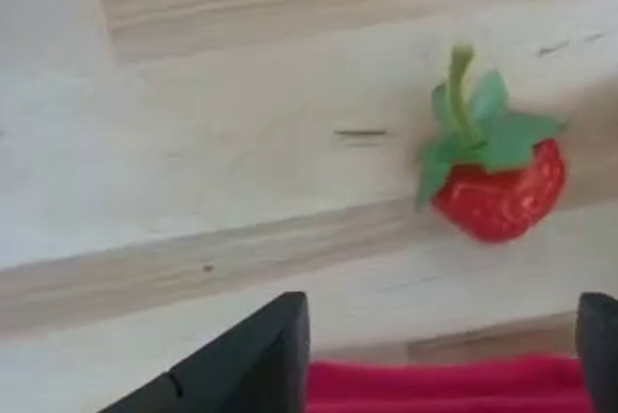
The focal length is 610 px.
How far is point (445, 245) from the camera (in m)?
0.166
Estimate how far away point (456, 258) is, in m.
0.167
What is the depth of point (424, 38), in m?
0.146
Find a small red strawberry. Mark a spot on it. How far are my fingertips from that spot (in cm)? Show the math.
Where the fingertips would meet: at (461, 320), depth ≈ 10.9 cm
Small red strawberry: at (493, 170), depth ≈ 13.3 cm
Forward = object depth - fingertip depth = 13.3 - 10.9 = 2.4 cm
Right of the fingertips ≈ 1.0 cm
Down from the fingertips ≈ -2.8 cm
Total distance = √(forward² + right² + down²) = √(2.4² + 1.0² + (-2.8)²) = 3.8 cm
